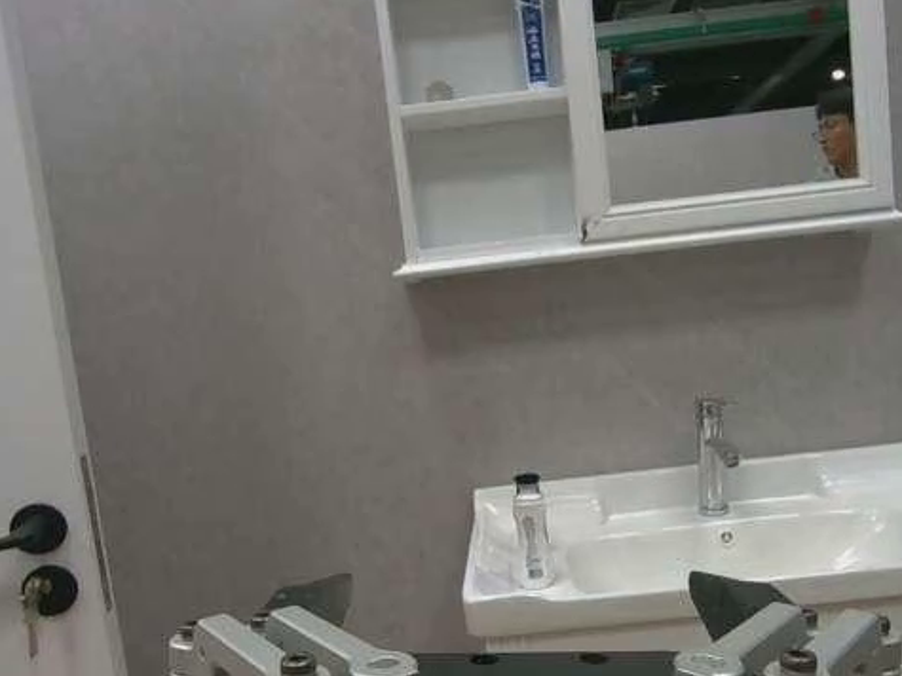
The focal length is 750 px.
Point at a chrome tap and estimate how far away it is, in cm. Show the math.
Location: (713, 452)
Endpoints: (716, 399), (719, 513)
Span in pixels = sqrt((719 - 716)**2 + (513 - 399)**2) = 114 px
Physical span ~ 19.2 cm
Distance = focal length * physical span / span in pixels = 750 * 19.2 / 114 = 126.3 cm
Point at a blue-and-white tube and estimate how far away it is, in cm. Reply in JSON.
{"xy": [528, 33], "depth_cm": 118.6}
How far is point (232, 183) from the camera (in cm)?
127.0
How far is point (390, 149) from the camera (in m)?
1.258
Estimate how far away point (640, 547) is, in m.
1.200
